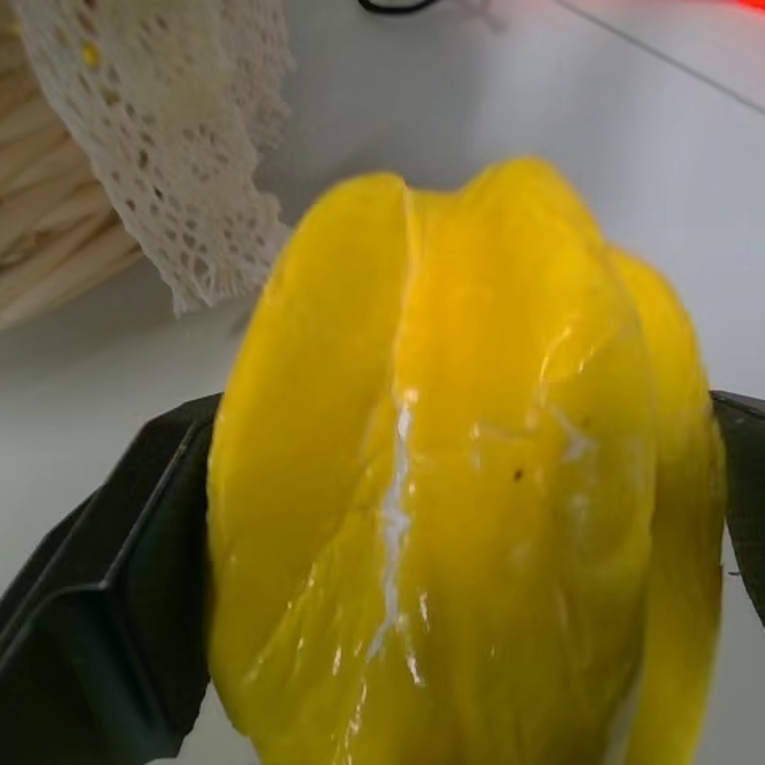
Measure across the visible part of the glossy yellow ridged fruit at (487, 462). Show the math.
Actual span ~ 6.1 cm
Opposite edges: (211, 462), (719, 462)
Span in pixels = 719 - 211 = 508 px
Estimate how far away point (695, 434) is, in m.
0.076
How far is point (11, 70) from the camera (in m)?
0.086
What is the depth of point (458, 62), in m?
0.201
